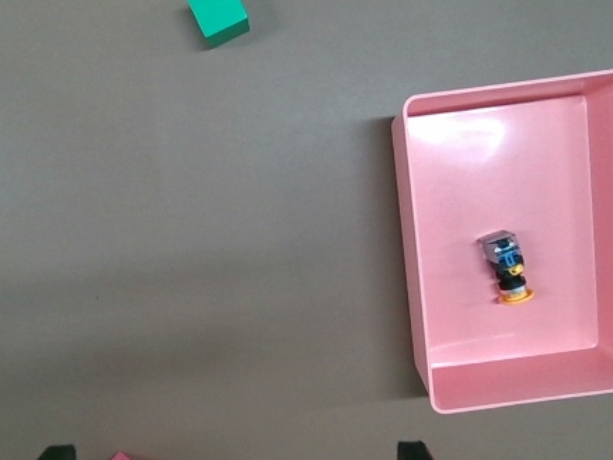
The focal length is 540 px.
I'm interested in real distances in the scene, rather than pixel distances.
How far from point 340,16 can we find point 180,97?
0.20 metres

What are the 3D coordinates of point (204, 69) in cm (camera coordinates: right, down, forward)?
(-11.5, -18.0, 61.0)

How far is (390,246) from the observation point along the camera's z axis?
0.64m

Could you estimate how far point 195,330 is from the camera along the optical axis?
0.64 m

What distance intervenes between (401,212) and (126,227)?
317 millimetres

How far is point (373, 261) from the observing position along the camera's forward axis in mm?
642

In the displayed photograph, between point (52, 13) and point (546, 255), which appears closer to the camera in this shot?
point (52, 13)

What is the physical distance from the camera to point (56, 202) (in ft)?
2.02

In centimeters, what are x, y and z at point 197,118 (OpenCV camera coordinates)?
(-12.4, -12.6, 61.5)

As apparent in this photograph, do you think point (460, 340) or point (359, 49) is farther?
point (460, 340)

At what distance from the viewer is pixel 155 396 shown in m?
0.65

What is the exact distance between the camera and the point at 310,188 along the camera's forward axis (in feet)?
2.06

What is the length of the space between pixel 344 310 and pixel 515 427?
260mm

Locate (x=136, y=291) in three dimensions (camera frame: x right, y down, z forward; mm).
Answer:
(-202, 73, 632)

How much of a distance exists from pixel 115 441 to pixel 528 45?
0.67 meters

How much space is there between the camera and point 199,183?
622 millimetres

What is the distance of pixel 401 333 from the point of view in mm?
652

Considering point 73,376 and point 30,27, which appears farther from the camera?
point 73,376

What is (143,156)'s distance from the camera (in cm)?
61.6

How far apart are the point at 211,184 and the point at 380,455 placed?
391 mm

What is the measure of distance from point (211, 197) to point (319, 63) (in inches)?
7.58
